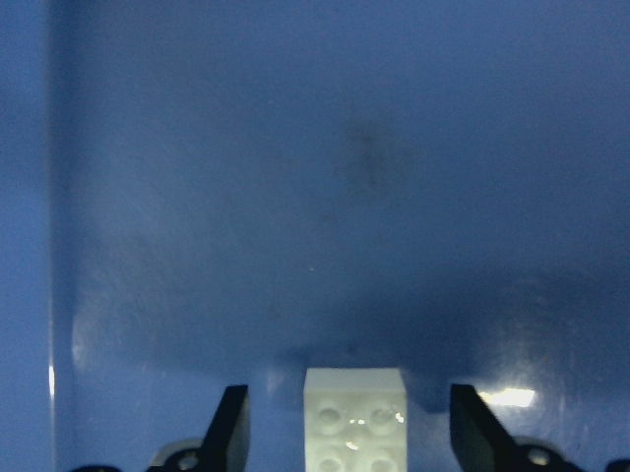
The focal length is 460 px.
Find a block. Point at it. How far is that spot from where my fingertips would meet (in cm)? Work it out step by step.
Where the fingertips would meet: at (352, 401), depth ≈ 16.0 cm
Block: at (355, 407), depth ≈ 14.4 cm
Forward = object depth - fingertip depth = 14.4 - 16.0 = -1.6 cm
Right of the fingertips ≈ 0.0 cm
Down from the fingertips ≈ -0.4 cm
Total distance = √(forward² + right² + down²) = √((-1.6)² + 0.0² + (-0.4)²) = 1.6 cm
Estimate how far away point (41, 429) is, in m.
0.166
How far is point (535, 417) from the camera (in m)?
0.163
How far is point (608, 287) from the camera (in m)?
0.158
